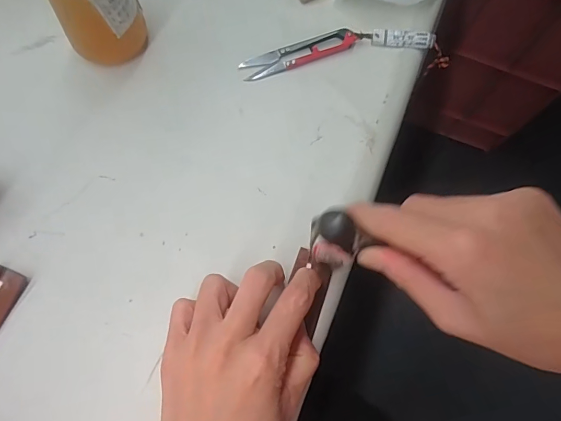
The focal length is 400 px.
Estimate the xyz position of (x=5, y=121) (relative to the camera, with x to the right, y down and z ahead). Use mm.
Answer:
(-232, -75, 334)

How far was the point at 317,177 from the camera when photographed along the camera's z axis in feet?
1.037

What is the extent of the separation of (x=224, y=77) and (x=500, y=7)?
2.310ft

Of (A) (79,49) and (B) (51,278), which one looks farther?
(A) (79,49)

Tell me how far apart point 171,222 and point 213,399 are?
137 millimetres

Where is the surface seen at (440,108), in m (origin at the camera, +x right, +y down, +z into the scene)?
(0.430, -0.273, 1.066)

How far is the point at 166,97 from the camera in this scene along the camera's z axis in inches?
13.59

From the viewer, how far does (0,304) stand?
281mm

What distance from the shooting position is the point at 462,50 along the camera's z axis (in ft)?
2.905

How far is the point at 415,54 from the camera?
36.0cm

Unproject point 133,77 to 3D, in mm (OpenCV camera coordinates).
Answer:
(-130, -118, 350)

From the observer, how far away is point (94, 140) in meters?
0.328

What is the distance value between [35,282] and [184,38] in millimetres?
242

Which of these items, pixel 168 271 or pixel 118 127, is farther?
pixel 118 127

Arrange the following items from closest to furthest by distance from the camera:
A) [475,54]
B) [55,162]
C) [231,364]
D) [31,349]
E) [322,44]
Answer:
[231,364], [31,349], [55,162], [322,44], [475,54]

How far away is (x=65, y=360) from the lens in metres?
0.271

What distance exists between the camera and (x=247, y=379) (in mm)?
215

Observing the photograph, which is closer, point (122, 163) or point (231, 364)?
point (231, 364)

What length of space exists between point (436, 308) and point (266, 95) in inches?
8.79

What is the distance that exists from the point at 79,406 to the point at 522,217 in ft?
0.949

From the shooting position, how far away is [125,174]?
319 mm

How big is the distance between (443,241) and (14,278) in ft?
0.948

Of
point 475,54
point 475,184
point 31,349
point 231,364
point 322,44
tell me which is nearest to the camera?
point 231,364
